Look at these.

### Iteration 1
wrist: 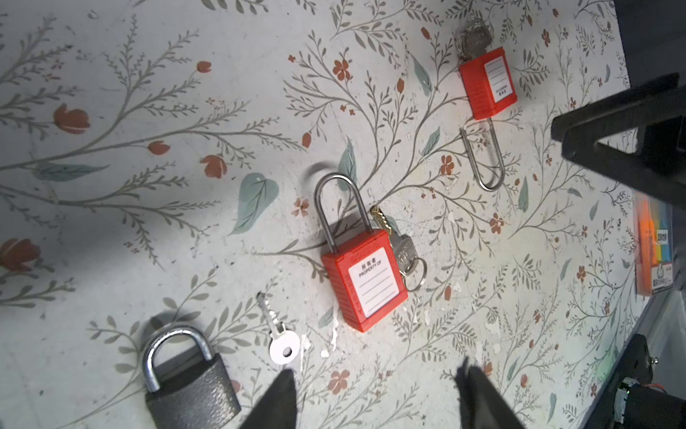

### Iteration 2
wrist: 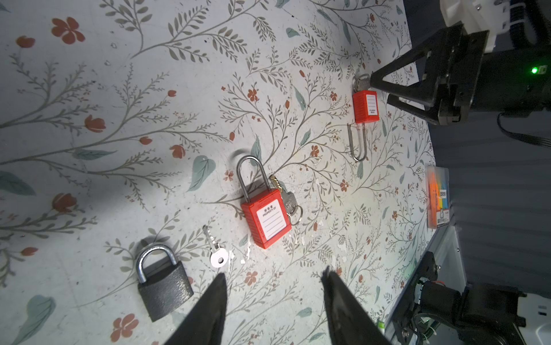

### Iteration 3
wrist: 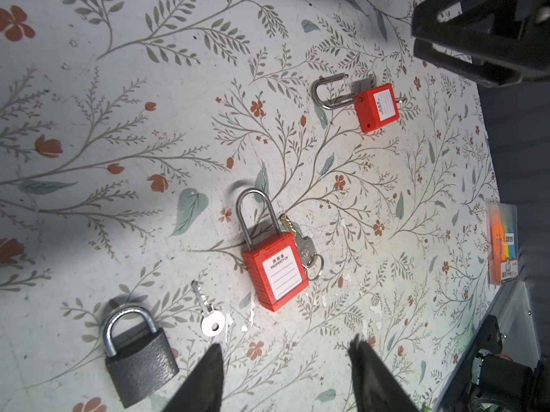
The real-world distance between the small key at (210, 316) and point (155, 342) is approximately 3.9 cm.
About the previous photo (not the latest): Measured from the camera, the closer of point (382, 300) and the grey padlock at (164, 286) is the grey padlock at (164, 286).
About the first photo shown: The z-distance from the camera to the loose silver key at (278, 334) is 18.8 cm.
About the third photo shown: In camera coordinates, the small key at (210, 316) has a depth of 18.5 cm.
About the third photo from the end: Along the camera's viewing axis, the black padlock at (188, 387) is 15.7 cm out.
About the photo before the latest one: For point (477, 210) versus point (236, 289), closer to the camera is point (236, 289).
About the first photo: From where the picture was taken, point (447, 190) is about 25.1 cm away.
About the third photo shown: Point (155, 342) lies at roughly 15.6 cm from the camera.
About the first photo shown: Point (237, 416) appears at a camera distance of 17.8 cm.
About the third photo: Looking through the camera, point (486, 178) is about 45.8 cm away.
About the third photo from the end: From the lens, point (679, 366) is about 49.8 cm away.
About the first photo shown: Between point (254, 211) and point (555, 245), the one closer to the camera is point (254, 211).
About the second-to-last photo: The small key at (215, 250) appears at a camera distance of 18.3 cm.
